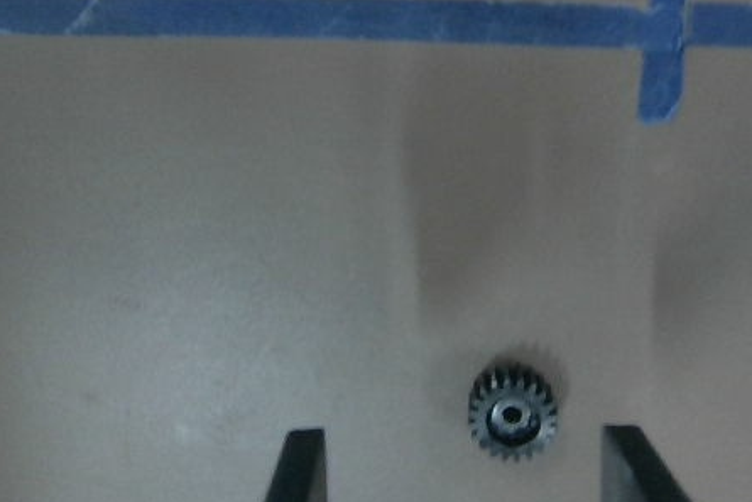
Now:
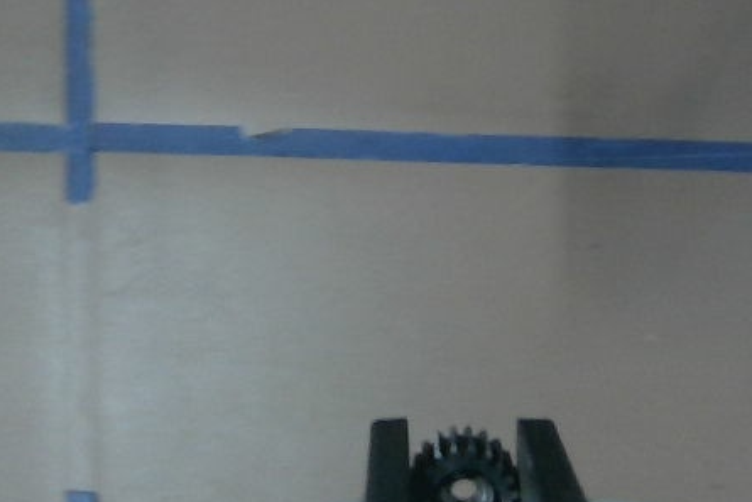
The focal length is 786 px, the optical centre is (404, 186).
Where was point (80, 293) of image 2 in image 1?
[650, 247]
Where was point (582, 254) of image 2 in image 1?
out of view
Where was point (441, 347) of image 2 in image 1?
out of view
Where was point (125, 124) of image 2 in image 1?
[739, 4]
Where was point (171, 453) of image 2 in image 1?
out of view
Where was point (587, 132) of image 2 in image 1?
out of view
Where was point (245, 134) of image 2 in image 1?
out of view
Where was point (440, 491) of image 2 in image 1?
on the gripper
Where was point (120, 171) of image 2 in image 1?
[725, 74]
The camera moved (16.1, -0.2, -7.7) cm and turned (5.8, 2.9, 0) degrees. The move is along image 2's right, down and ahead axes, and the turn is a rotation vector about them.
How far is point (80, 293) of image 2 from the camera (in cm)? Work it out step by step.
Same point in image 1: (650, 247)
Lens distortion: small
Without the rotation = (650, 247) rotated by (-5.8, -2.9, 0) degrees = (610, 326)
Shift in x = 610 - 80 = 530 px
Pixels from centre = 610 - 404 = 206 px
Depth = (focal length · move right - pixels from centre · move ahead) / shift = (786 · 16.1 - 206 · (-7.7)) / 530 = (12654.6 - (-1586.2)) / 530 = 14240.8 / 530 = 26.9 cm
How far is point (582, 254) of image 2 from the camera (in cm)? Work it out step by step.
Same point in image 1: out of view, so can't triangulate
Depth by eye ≈ 26.3 cm
